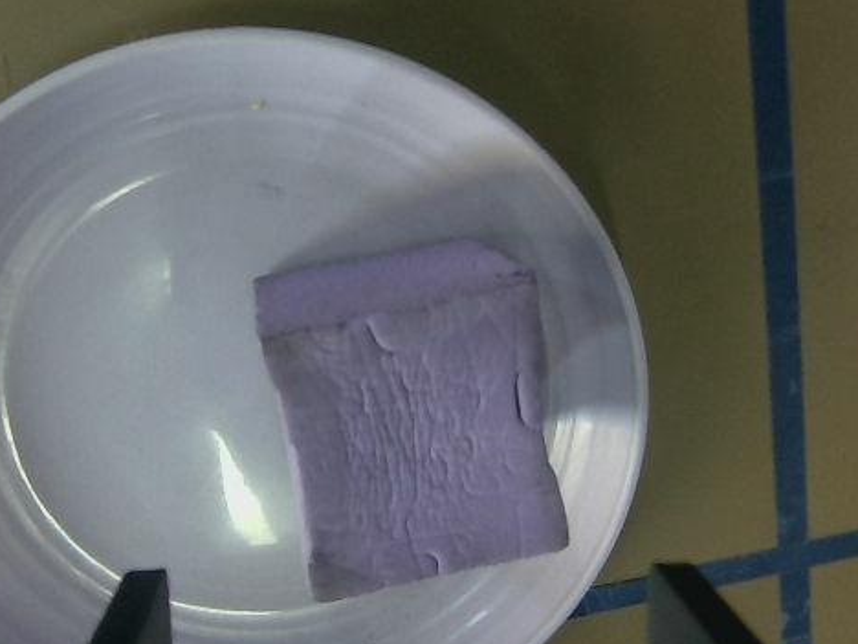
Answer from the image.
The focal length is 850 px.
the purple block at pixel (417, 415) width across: 0.05 m.
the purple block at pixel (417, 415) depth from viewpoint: 0.17 m.
